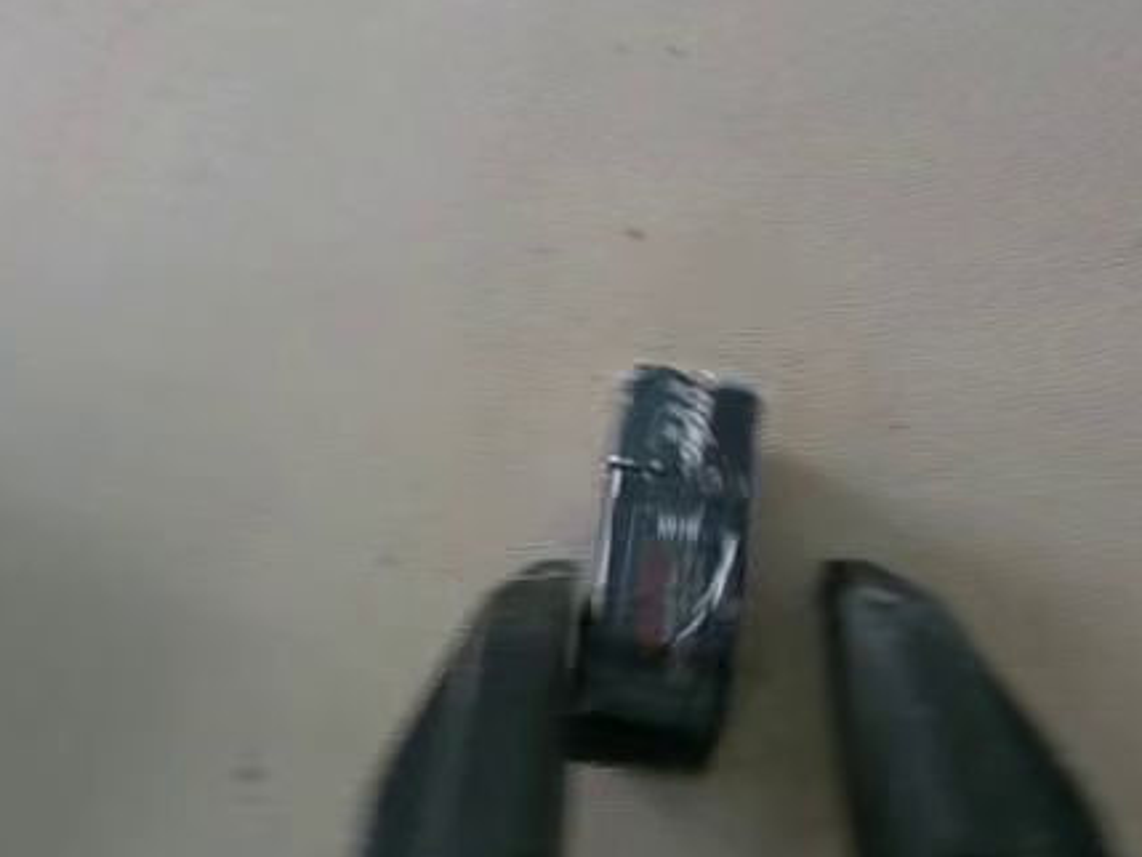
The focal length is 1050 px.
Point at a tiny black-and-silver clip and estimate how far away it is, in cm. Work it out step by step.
Location: (674, 491)
Edges: (638, 765), (700, 376)
Span in pixels = √((700 − 638)² + (765 − 376)²) = 394 px
Actual span ≈ 4.1 cm
Distance from the camera = focal length × actual span ÷ span in pixels = 1050 × 4.1 ÷ 394 = 10.9 cm
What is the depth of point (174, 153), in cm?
14.4
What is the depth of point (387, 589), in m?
0.12
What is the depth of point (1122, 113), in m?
0.14
